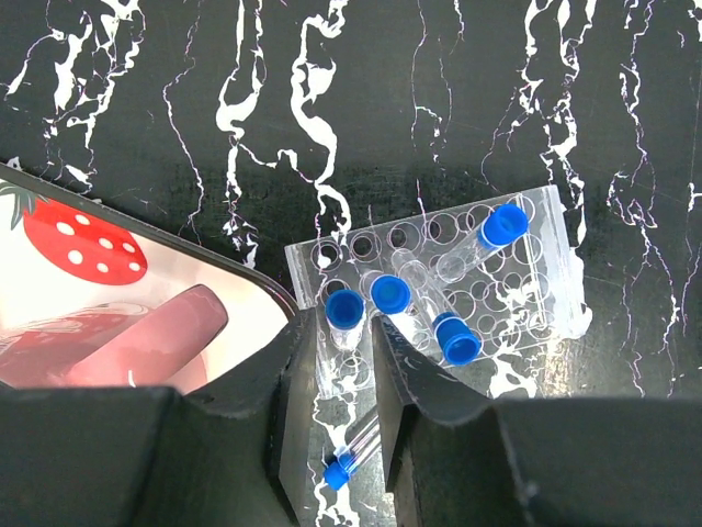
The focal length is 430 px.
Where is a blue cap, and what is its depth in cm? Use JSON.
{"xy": [391, 295], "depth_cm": 15.3}
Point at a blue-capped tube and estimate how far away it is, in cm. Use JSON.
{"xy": [506, 225], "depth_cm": 15.1}
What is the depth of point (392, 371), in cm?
9.6
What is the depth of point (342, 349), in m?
0.233
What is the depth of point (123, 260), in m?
0.222
